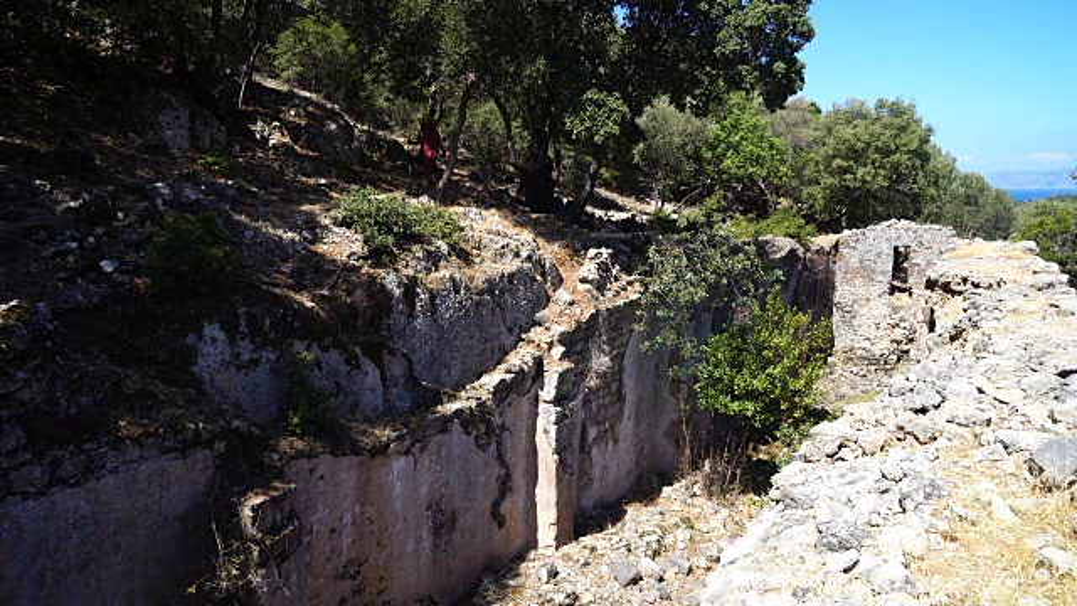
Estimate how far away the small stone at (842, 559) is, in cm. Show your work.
Edges: (825, 565), (860, 557)
Actual size ≈ 25.5 cm
Apparent size = √((860 − 825)² + (565 − 557)²) = 36 px
Focal length ≈ 690 px
Depth = focal length × actual size ÷ apparent size = 690 × 25.5 ÷ 36 = 488.8 cm
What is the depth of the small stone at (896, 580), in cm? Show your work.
Edges: (869, 578), (914, 579)
Actual size ≈ 30.5 cm
Apparent size = √((914 − 869)² + (579 − 578)²) = 45 px
Depth = focal length × actual size ÷ apparent size = 690 × 30.5 ÷ 45 = 467.7 cm
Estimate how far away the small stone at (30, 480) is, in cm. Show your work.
Edges: (7, 478), (48, 478)
Actual size ≈ 33.4 cm
Apparent size = 48 − 7 = 41 px
Depth = focal length × actual size ÷ apparent size = 690 × 33.4 ÷ 41 = 562.1 cm
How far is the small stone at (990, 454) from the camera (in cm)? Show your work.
Edges: (974, 456), (1007, 453)
Actual size ≈ 28.6 cm
Apparent size = √((1007 − 974)² + (456 − 453)²) = 33 px
Depth = focal length × actual size ÷ apparent size = 690 × 28.6 ÷ 33 = 598.0 cm
